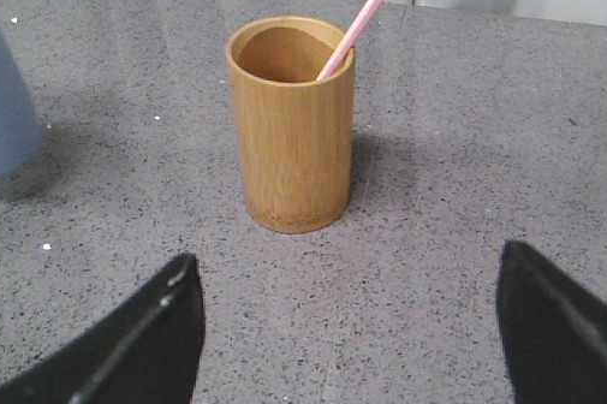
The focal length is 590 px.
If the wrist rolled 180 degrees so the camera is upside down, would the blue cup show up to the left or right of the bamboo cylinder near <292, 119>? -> right
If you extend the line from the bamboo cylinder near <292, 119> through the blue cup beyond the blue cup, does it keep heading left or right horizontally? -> left
